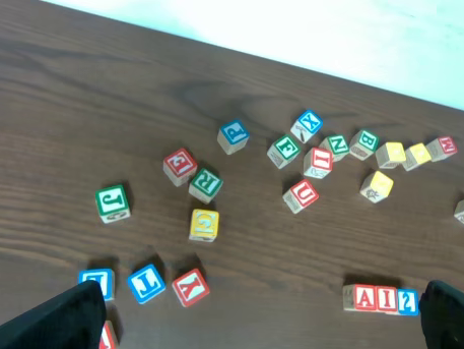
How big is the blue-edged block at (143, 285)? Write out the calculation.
True size ~ 3.1 cm
Opposite edges: (132, 292), (160, 276)
Size in pixels = sqrt((160 - 132)**2 + (292 - 276)**2) = 32 px
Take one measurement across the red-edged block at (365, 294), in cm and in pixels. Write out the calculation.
True size ~ 2.9 cm
Opposite edges: (365, 285), (365, 310)
Size in pixels = 310 - 285 = 25 px
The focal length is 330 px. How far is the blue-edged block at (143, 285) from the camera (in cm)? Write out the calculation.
Depth = focal length * true size / size in pixels = 330 * 3.1 / 32 = 32.0 cm
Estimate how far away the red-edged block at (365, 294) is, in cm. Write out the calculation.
Depth = focal length * true size / size in pixels = 330 * 2.9 / 25 = 38.3 cm
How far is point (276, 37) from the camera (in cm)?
49.3
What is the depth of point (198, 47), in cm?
50.2
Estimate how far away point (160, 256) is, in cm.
38.3
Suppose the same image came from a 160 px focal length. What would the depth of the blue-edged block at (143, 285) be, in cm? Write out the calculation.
Depth = focal length * true size / size in pixels = 160 * 3.1 / 32 = 15.5 cm
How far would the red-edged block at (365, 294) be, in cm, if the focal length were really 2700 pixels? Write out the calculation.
Depth = focal length * true size / size in pixels = 2700 * 2.9 / 25 = 313.2 cm
